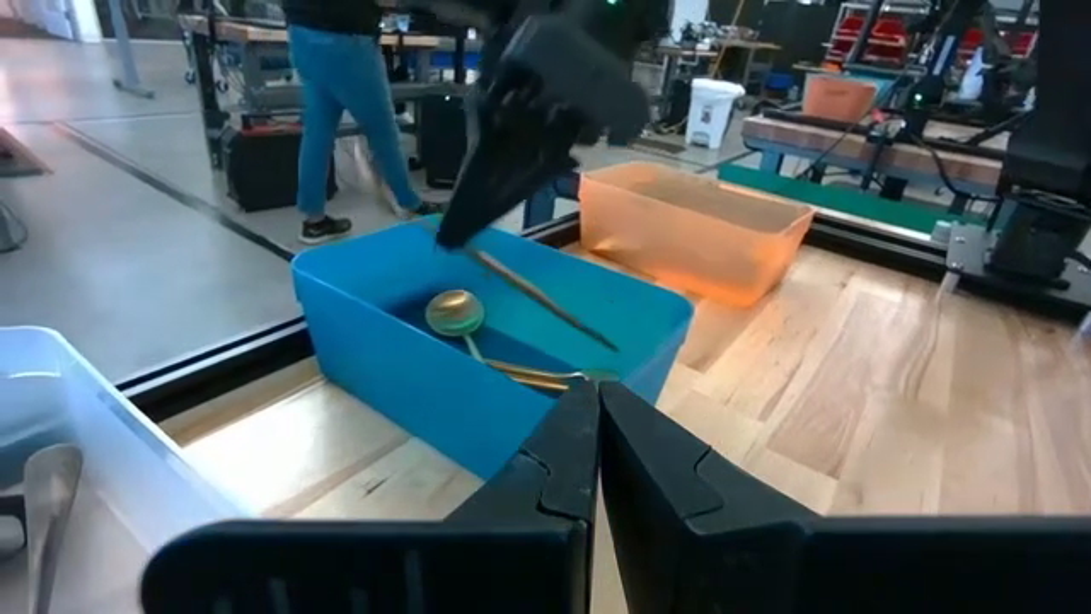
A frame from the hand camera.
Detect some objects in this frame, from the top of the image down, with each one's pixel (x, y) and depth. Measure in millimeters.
white bucket: [711, 101]; 4720 mm
black box: [261, 164]; 2774 mm
clear plastic bin: [710, 237]; 441 mm
metal spoon: [454, 312]; 357 mm
blue plastic bin: [447, 399]; 246 mm
metal spoon: [51, 476]; 216 mm
clear plastic bin: [137, 492]; 191 mm

